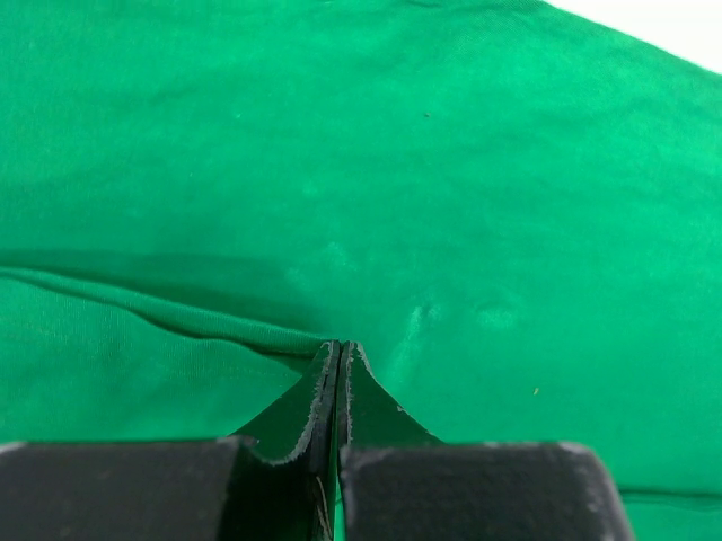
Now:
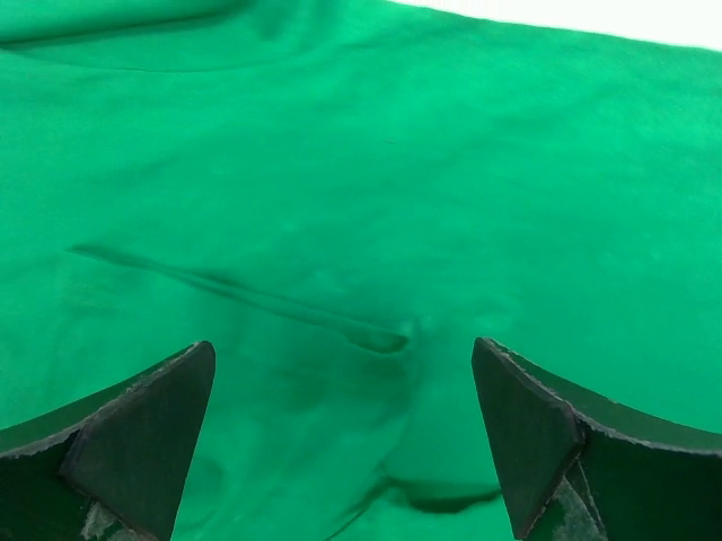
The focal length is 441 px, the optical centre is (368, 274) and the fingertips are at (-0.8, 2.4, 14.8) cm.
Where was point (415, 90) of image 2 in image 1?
[463, 65]
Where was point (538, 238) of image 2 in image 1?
[553, 239]
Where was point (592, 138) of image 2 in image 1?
[619, 148]
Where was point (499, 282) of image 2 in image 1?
[509, 278]
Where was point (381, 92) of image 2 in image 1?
[428, 60]
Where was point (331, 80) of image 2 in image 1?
[378, 34]
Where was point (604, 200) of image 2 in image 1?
[618, 211]
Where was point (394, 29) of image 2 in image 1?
out of view
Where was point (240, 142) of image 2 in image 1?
[268, 83]
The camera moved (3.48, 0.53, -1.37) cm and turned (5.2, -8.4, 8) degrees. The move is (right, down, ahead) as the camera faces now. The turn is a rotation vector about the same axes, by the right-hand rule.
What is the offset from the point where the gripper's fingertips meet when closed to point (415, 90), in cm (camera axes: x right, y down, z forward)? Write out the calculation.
Match in image 1: (463, 65)
Lens distortion: small
Without the rotation = (463, 65) rotated by (-5.2, 8.4, -8) degrees = (500, 90)
Disparity in x = 500 - 415 = 85 px
Pixels from centre = 500 - 368 = 132 px
Depth = (focal length × move right - pixels from centre × move ahead) / disparity = (441 × 3.48 - 132 × (-1.37)) / 85 = (1534.68 - (-180.84)) / 85 = 1715.52 / 85 = 20.2 cm
Right of the camera = (x - centre x) × depth / focal length = (415 - 368) × 20.2 / 441 = 2.2 cm
Down from the camera = (y - centre y) × depth / focal length = (90 - 274) × 20.2 / 441 = -8.4 cm
From the fingertips = (right, down, depth) - fingertips = (2.2, -8.4, 20.2) - (-0.8, 2.4, 14.8) = (3.0, -10.8, 5.4) cm
Is that point where the fingertips would close? no
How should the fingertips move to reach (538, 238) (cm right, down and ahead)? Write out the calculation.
Match in image 1: (553, 239)
Lens distortion: small
Without the rotation = (553, 239) rotated by (-5.2, 8.4, -8) degrees = (629, 246)
Disparity in x = 629 - 538 = 91 px
Pixels from centre = 629 - 368 = 261 px
Depth = (focal length × move right - pixels from centre × move ahead) / disparity = (441 × 3.48 - 261 × (-1.37)) / 91 = (1534.68 - (-357.57)) / 91 = 1892.25 / 91 = 20.8 cm
Right of the camera = (x - centre x) × depth / focal length = (538 - 368) × 20.8 / 441 = 8.0 cm
Down from the camera = (y - centre y) × depth / focal length = (238 - 274) × 20.8 / 441 = -1.7 cm
From the fingertips = (right, down, depth) - fingertips = (8.0, -1.7, 20.8) - (-0.8, 2.4, 14.8) = (8.8, -4.1, 6.0) cm
Is that point where the fingertips would close? no
